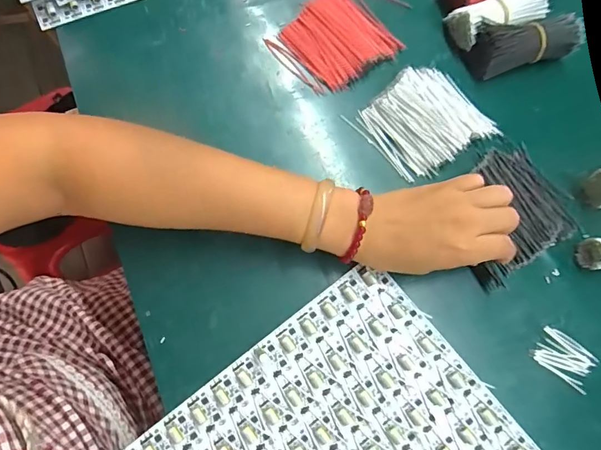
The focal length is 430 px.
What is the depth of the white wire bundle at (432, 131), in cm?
39.8
